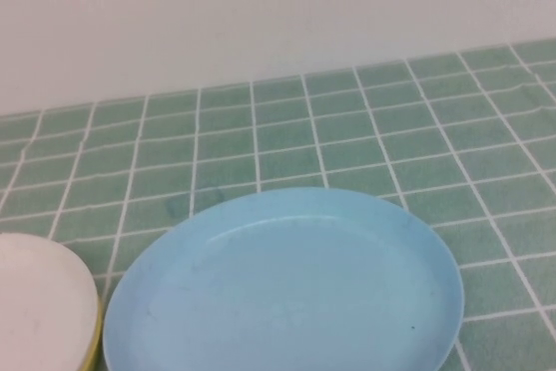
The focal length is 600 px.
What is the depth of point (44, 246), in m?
0.375
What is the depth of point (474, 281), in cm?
34.3
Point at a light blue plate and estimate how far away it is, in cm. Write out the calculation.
Pixel: (284, 316)
Edge pixels: (104, 349), (462, 289)
Span in pixels = √((462 − 104)² + (349 − 289)²) = 363 px
Physical span ≈ 19.0 cm
Distance from the camera = focal length × physical span ÷ span in pixels = 600 × 19.0 ÷ 363 = 31.4 cm
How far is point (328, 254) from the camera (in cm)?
36.7
